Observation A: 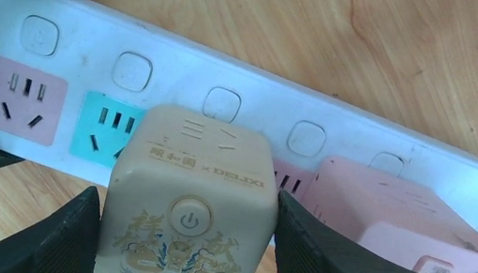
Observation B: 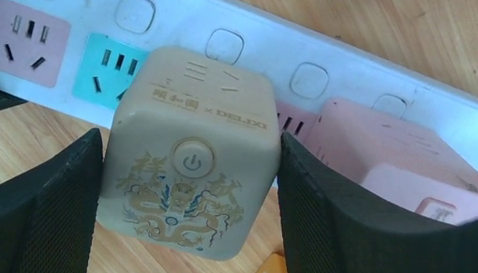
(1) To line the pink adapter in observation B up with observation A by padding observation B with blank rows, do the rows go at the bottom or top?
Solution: Top.
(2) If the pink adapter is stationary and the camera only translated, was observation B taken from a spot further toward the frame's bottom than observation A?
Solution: Yes.
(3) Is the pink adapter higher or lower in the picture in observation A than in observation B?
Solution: Lower.
